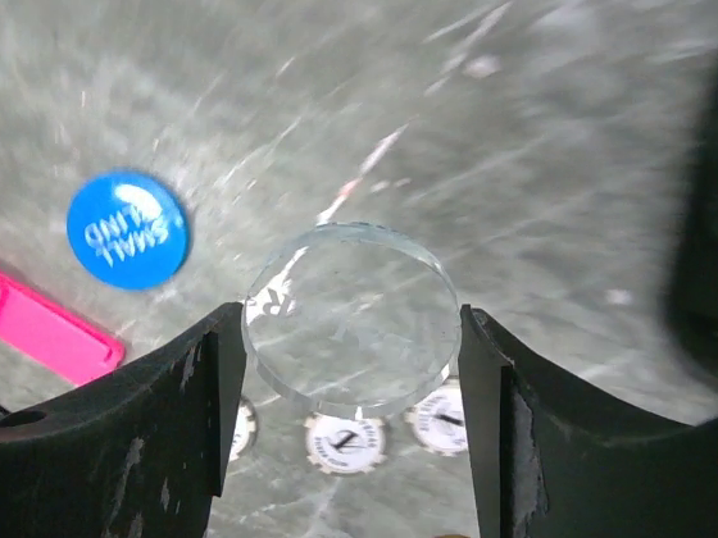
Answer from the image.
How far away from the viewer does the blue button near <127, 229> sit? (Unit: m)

0.228 m

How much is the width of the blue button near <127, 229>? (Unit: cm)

5.2 cm

